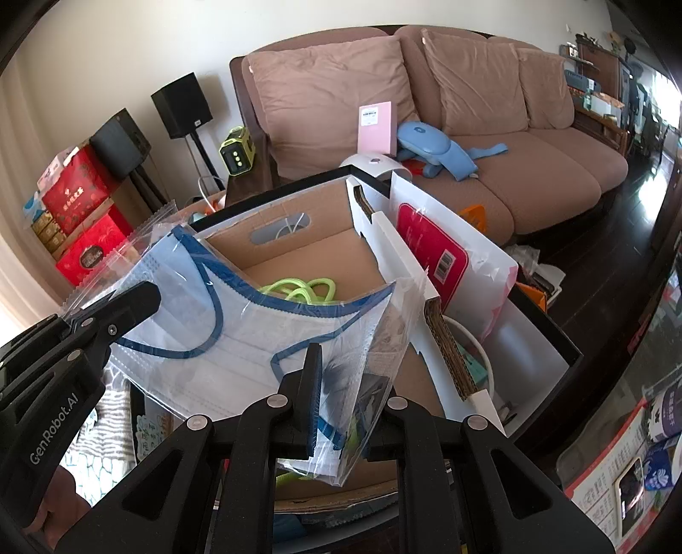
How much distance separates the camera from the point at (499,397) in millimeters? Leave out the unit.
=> 195
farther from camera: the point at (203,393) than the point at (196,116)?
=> nope
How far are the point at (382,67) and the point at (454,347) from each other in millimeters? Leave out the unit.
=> 969
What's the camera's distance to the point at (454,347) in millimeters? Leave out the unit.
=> 123
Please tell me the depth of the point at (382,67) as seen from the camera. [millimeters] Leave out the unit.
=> 679
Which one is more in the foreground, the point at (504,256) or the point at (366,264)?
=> point at (504,256)
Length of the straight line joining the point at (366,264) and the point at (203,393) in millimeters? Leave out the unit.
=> 181
